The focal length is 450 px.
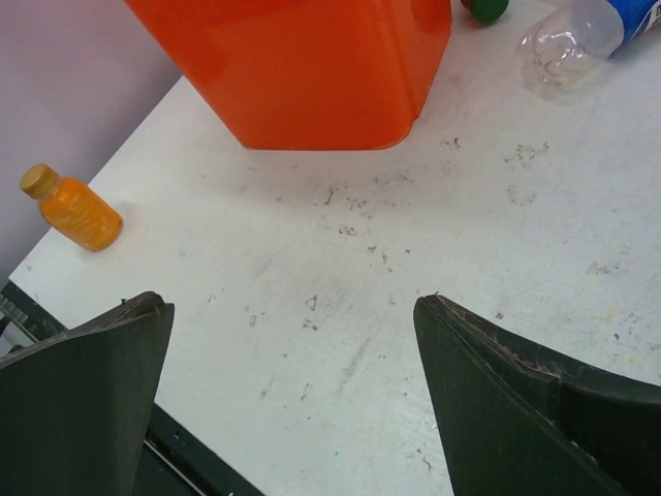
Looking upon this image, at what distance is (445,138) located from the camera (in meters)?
0.451

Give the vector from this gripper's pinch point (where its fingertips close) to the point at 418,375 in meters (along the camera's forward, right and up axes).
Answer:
(0.183, 0.077, -0.075)

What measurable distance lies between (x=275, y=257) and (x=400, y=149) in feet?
0.556

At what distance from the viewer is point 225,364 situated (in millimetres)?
396

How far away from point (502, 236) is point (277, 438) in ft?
0.785

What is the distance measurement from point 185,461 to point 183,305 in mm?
154

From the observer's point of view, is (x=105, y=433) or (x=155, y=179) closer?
(x=105, y=433)

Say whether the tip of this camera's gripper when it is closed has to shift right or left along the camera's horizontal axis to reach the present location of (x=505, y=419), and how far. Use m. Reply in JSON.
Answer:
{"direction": "right", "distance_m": 0.047}

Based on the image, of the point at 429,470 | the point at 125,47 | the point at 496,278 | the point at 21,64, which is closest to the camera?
the point at 429,470

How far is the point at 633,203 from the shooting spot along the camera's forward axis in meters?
0.347

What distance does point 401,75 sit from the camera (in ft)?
1.404

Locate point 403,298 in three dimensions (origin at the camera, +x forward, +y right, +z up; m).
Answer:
(0.371, 0.059, -0.041)

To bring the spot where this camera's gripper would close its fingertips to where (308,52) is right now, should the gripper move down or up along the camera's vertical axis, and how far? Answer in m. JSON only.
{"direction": "up", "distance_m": 0.189}

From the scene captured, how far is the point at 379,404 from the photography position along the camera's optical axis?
0.330 m

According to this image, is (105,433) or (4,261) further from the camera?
(4,261)

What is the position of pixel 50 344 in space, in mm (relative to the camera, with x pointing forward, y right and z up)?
(90, -59, -20)

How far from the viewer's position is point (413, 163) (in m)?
0.449

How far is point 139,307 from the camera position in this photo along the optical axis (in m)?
0.122

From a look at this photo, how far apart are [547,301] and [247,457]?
25.2 cm

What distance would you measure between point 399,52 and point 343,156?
0.399 feet

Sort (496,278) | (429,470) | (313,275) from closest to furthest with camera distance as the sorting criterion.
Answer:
1. (429,470)
2. (496,278)
3. (313,275)

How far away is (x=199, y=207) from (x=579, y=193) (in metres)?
0.395

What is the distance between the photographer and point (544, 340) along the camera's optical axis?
0.315m

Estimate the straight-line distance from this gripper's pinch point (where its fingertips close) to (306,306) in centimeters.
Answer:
25.4

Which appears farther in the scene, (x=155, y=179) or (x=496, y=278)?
(x=155, y=179)

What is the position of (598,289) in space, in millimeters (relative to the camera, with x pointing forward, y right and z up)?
(322, 185, -29)

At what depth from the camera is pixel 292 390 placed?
36.0 cm
